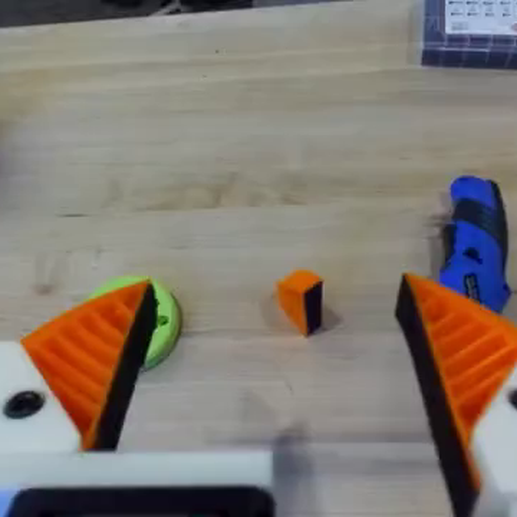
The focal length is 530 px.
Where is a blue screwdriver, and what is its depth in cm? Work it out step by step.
Pixel: (476, 243)
Edge pixels: (442, 240), (507, 246)
Size in the image = √((507 − 442)² + (246 − 240)²) = 65 px
Physical size ≈ 5.3 cm
Depth = focal length × physical size / size in the image = 530 × 5.3 / 65 = 43.2 cm
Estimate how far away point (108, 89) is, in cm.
63.4
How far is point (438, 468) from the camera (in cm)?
39.4
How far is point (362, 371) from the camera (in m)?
0.44
